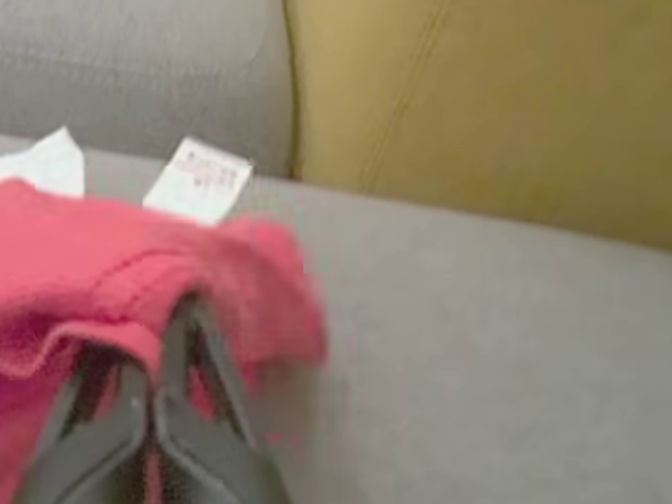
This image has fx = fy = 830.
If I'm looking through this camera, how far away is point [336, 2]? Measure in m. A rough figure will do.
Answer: 0.51 m
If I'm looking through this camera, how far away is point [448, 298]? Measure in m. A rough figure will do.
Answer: 0.34 m
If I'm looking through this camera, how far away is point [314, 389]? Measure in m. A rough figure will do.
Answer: 0.27 m
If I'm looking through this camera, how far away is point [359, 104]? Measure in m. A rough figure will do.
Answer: 0.48 m
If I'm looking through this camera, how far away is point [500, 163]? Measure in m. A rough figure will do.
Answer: 0.48 m
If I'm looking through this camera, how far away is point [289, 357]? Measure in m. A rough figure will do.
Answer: 0.27 m
